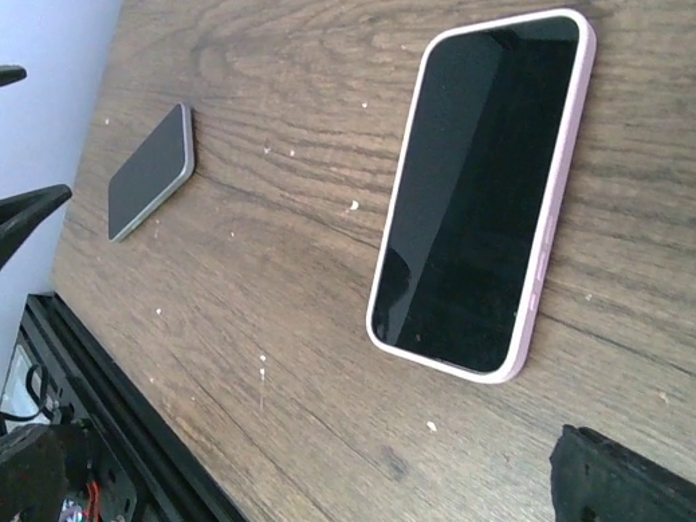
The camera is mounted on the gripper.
(1) Report the horizontal and vertical correction that brings the gripper in line with the phone at (503, 85). (in centimeters) Format: JSON Positive means right and down.
Solution: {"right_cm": 8.2, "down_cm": -4.9}
(2) I need the approach-axis distance from the fingertips to the phone at (503, 85). (in centimeters) Format: JSON
Solution: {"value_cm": 15.9}
